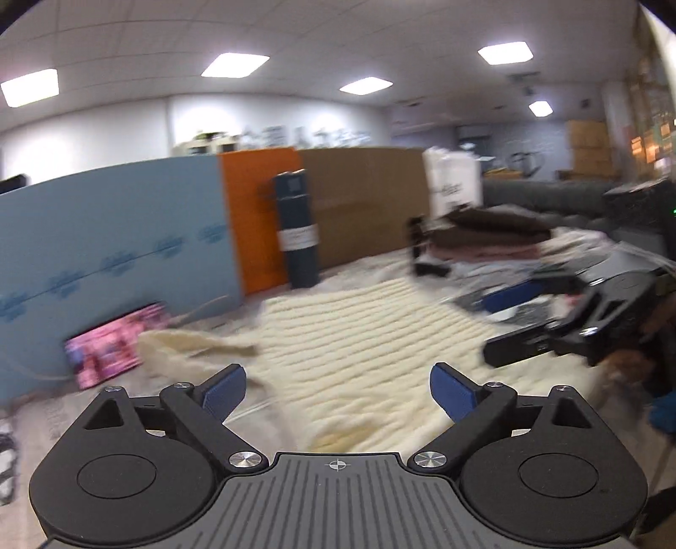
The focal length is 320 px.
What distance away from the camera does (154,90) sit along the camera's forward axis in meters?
2.857

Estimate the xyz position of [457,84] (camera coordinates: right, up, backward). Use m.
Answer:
(1.920, 3.414, -4.144)

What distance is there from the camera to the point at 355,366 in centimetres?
28.8

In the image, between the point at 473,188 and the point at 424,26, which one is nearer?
the point at 473,188

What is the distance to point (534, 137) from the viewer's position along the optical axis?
478.5 cm

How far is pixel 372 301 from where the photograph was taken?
1.412 feet

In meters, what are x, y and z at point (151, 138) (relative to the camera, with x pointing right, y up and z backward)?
(-2.464, 1.973, -3.193)

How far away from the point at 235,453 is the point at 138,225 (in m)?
0.445

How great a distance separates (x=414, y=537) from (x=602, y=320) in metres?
0.158

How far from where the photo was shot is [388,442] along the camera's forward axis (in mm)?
181

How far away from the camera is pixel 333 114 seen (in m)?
4.989

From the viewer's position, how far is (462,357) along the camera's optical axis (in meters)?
0.276

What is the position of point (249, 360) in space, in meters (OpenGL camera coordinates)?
(-0.104, -0.079, -0.340)

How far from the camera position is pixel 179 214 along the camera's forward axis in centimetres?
44.4

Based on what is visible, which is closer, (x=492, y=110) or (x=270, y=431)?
(x=270, y=431)

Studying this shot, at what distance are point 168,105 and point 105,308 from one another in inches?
169.01

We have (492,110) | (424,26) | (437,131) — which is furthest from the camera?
(437,131)

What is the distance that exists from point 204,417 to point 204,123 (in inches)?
182.40

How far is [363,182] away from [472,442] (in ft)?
2.479

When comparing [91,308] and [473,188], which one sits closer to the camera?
[91,308]

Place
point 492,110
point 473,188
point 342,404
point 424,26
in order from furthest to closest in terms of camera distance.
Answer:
point 492,110, point 424,26, point 473,188, point 342,404

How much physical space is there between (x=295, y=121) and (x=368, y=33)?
7.394 feet

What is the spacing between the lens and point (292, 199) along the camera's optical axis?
56.5cm
